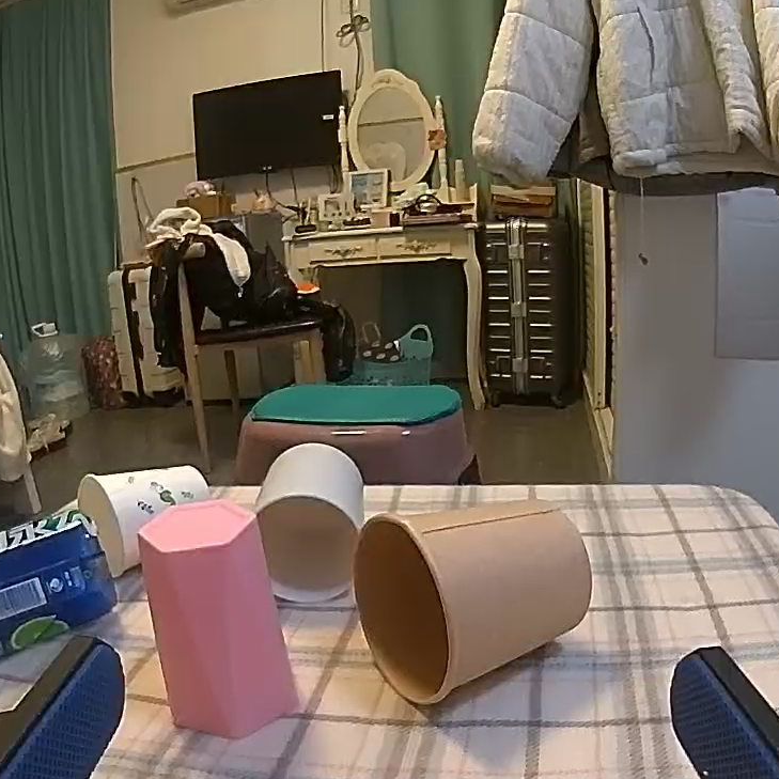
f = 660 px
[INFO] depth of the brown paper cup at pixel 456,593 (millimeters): 259
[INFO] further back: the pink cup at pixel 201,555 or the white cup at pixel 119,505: white cup
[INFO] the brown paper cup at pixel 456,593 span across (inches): 3
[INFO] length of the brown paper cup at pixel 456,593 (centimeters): 11
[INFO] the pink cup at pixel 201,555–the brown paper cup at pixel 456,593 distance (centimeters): 10
